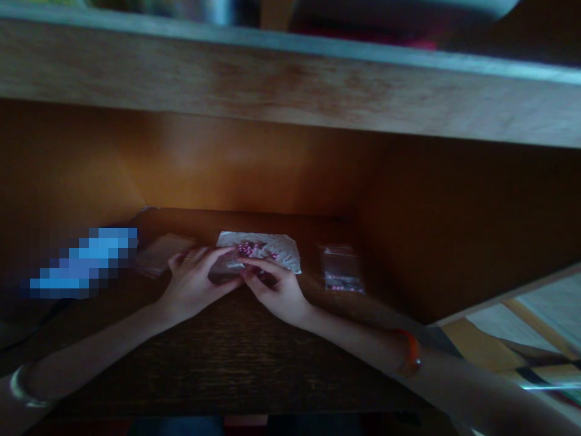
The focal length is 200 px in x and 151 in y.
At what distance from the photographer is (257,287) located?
0.827ft

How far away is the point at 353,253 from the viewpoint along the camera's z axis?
0.407 m

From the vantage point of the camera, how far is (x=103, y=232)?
312mm

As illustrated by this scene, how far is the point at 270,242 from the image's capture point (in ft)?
1.409

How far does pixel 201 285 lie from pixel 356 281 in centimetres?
26.0

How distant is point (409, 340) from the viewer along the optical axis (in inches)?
9.17

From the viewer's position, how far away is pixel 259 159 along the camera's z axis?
44.6 centimetres

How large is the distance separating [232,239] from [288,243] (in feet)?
0.406

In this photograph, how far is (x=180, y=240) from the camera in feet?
1.215

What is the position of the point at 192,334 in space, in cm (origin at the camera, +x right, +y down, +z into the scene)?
(-12.7, 20.0, 23.7)

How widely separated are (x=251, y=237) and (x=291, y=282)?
20.7 centimetres

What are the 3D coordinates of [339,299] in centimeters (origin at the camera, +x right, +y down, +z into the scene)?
(7.9, 17.9, 32.9)

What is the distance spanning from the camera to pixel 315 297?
0.324 m

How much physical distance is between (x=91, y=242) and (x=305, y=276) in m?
0.380

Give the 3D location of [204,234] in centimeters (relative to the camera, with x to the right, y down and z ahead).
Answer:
(-19.7, 4.9, 42.6)

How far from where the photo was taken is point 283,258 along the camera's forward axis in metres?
0.392
